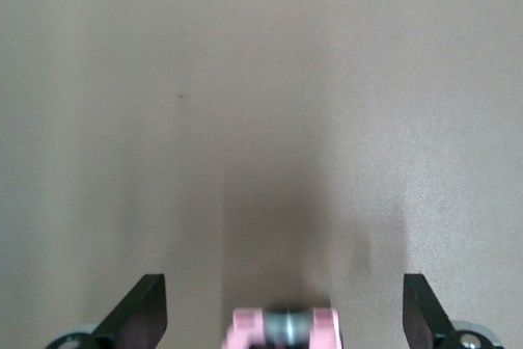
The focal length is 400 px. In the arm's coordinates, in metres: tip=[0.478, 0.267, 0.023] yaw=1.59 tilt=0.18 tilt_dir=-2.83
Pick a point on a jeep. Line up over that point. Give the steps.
Jeep: at (280, 340)
Where the gripper would land: (291, 266)
Error right in the picture: about -0.002 m
Error up in the picture: about -0.026 m
Picture right, in the arm's axes = (cos(yaw), sin(yaw)) = (cos(1.59), sin(1.59)) = (-0.019, 1.000)
Picture up, in the arm's axes = (-sin(yaw), cos(yaw)) = (-1.000, -0.019)
Move = error right * picture right + error up * picture up = -0.002 * (-0.019, 1.000) + (-0.026) * (-1.000, -0.019) = (0.026, -0.002) m
Goal = tip + move = (0.478, 0.267) + (0.026, -0.002) = (0.504, 0.265) m
Length of the move = sqrt(0.026^2 + (-0.002)^2) = 0.026 m
Lined up before moving (within 0.02 m)? 0.026 >= 0.02, so no
